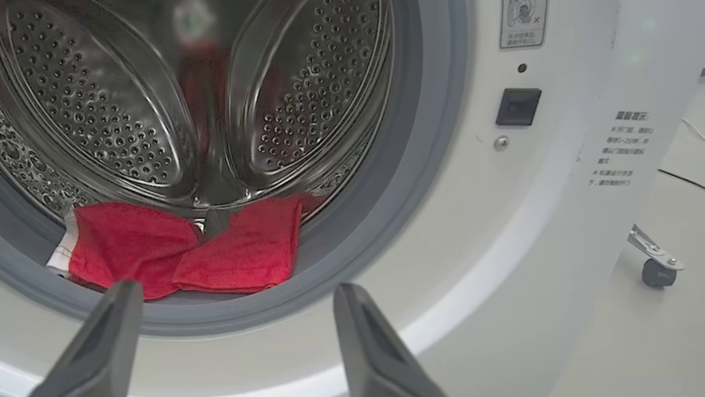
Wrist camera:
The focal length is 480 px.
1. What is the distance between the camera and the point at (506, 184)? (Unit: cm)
Approx. 31.6 cm.
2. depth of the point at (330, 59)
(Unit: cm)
Approx. 63.1 cm.
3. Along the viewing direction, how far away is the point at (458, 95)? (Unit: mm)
Approx. 285 mm.
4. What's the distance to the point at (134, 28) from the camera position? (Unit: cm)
Approx. 55.3 cm.
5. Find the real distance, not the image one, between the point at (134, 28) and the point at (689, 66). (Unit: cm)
Approx. 51.8 cm.
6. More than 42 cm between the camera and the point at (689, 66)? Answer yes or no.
No.
